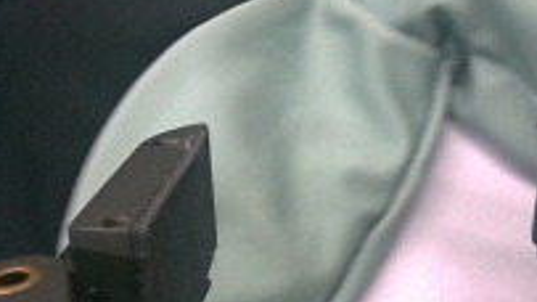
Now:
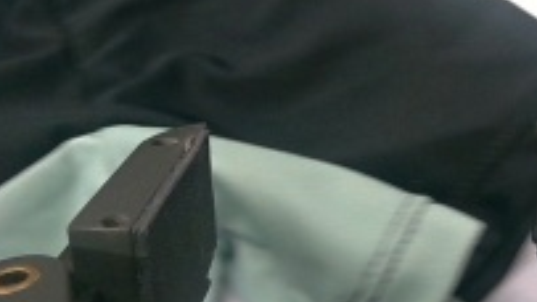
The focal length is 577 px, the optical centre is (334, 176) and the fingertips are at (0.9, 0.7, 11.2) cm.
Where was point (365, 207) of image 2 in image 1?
out of view
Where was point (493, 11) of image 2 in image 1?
out of view
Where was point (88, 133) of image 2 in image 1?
out of view
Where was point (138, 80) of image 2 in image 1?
out of view
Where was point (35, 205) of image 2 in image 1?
[283, 19]
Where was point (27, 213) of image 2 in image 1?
[277, 23]
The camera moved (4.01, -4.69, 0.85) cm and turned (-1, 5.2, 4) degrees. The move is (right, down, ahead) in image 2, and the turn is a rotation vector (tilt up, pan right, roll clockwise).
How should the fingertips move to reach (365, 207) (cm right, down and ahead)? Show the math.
Match in image 1: out of view, so can't triangulate
Depth ~ 11.4 cm
Right of the camera = (x - centre x) * depth / focal length = (365 - 334) * 11.4 / 577 = 0.6 cm
Down from the camera = (y - centre y) * depth / focal length = (207 - 176) * 11.4 / 577 = 0.6 cm
Offset = (right, down, depth) - fingertips = (0.6, 0.6, 11.4) - (0.9, 0.7, 11.2) = (-0.3, -0.1, 0.2) cm
Between the fingers? yes
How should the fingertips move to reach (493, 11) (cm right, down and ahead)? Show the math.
Match in image 1: out of view, so can't triangulate
Depth ~ 15.2 cm
Right of the camera = (x - centre x) * depth / focal length = (493 - 334) * 15.2 / 577 = 4.2 cm
Down from the camera = (y - centre y) * depth / focal length = (11 - 176) * 15.2 / 577 = -4.3 cm
Offset = (right, down, depth) - fingertips = (4.2, -4.3, 15.2) - (0.9, 0.7, 11.2) = (3.3, -5.0, 4.0) cm
Between the fingers? no
